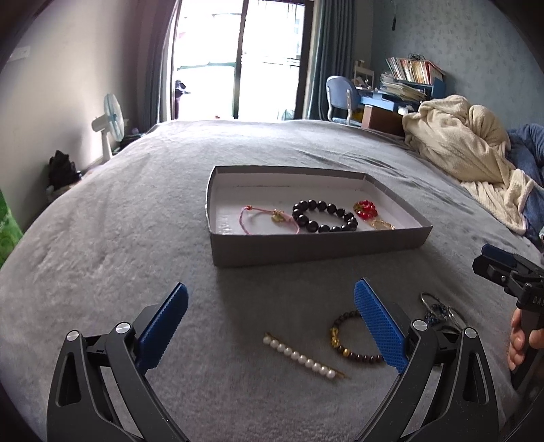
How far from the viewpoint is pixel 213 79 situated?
2238 mm

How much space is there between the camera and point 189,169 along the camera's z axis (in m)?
0.39

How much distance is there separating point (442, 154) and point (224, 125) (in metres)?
1.09

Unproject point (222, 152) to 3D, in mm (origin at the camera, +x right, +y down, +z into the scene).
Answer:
(-127, -184, 501)

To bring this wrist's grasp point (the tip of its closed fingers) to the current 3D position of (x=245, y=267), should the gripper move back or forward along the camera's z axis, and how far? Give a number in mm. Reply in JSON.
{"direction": "forward", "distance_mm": 61}

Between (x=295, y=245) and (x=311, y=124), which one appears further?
(x=311, y=124)

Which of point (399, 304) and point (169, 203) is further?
point (169, 203)

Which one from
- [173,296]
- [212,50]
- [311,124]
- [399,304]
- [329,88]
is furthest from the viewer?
[212,50]

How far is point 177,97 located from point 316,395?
306.2cm

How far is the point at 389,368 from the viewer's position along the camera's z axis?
4.25 inches

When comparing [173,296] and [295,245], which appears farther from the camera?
[295,245]

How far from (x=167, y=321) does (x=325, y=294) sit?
136 mm

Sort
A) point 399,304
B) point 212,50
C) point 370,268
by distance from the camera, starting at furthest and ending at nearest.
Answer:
point 212,50
point 370,268
point 399,304

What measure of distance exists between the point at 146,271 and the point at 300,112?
2715mm

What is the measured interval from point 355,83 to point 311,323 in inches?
104.54

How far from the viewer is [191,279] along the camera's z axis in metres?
0.17

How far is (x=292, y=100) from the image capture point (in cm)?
235.9

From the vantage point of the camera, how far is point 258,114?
8.230 feet

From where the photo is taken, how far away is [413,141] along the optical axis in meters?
1.01

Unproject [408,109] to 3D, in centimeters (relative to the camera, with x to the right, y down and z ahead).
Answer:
(95.2, -80.0, 106.7)

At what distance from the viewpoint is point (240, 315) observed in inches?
5.82

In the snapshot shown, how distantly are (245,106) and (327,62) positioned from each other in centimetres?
120.6

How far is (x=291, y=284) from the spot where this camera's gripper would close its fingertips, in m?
0.06

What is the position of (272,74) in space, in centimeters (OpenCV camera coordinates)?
(-0.1, -191.4, 217.5)

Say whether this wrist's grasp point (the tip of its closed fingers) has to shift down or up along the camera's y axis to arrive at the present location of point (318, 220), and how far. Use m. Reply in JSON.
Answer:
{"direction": "up", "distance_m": 0.041}

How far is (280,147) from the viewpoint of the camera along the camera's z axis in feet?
1.96

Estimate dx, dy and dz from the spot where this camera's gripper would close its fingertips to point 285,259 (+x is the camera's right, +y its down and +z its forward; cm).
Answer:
(1.3, -0.2, 6.5)
